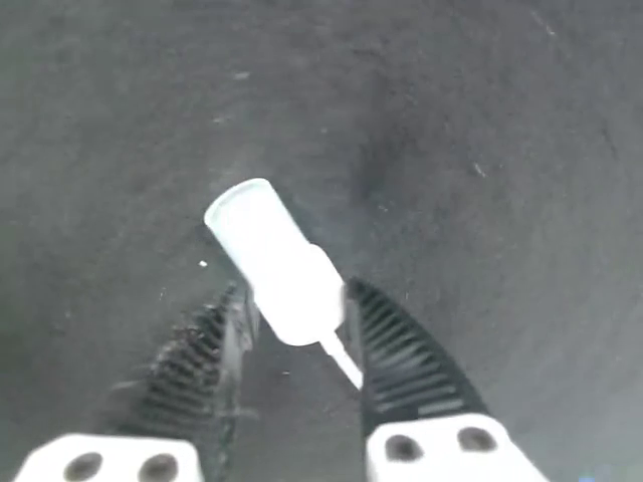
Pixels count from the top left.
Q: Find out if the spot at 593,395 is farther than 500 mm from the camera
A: nope
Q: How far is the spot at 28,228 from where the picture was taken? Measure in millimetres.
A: 104 mm
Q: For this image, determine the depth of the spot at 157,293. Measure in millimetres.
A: 122 mm
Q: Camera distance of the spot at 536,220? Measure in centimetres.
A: 14.8 cm
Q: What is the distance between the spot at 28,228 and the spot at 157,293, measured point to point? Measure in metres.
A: 0.034 m
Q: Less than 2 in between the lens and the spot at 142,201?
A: nope
